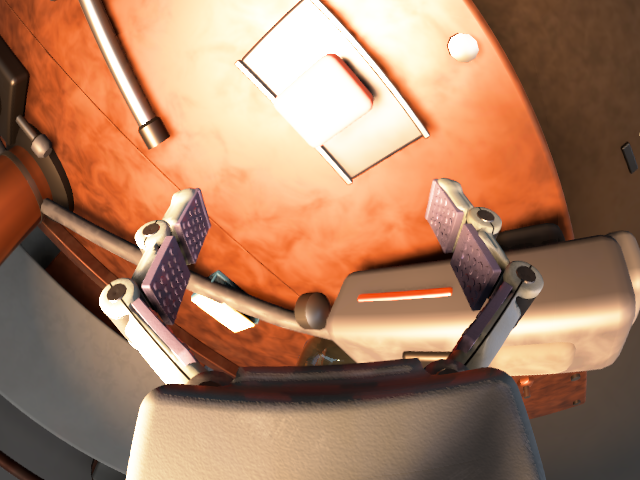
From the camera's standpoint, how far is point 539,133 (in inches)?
10.20

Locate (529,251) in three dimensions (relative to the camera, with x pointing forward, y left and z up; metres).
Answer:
(0.258, -0.213, -0.012)

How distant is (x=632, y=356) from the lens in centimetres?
125.5

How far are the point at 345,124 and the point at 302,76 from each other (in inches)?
2.12

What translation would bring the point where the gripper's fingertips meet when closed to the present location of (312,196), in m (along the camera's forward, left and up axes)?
(0.249, 0.009, 0.037)

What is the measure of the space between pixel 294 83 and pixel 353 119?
2.26 inches

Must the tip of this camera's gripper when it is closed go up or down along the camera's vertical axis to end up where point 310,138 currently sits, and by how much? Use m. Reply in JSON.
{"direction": "up", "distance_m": 0.070}

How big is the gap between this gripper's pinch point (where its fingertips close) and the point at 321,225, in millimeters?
278

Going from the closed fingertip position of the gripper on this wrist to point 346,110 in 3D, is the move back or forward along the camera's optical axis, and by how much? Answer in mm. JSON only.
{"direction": "forward", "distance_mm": 92}

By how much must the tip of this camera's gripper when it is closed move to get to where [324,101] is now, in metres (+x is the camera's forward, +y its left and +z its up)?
(0.086, -0.005, 0.092)

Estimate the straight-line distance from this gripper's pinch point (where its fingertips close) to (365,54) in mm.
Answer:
178

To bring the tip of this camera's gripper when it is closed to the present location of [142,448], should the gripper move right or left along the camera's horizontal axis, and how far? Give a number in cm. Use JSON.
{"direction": "left", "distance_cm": 2.9}

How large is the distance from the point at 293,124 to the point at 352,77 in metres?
0.065

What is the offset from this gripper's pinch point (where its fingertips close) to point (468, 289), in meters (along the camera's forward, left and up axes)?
(-0.036, -0.056, -0.037)

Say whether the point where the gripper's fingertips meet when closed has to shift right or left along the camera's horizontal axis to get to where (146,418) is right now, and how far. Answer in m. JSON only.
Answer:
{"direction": "left", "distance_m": 0.030}

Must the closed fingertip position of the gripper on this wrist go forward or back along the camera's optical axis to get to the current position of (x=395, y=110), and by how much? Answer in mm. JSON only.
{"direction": "forward", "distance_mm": 129}

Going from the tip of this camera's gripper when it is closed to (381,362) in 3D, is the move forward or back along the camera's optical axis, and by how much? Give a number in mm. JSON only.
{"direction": "back", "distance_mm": 82}

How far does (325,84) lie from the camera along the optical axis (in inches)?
8.63

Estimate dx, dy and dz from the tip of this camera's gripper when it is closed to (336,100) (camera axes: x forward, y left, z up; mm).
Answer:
(88, -14, 94)

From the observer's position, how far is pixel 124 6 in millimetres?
244
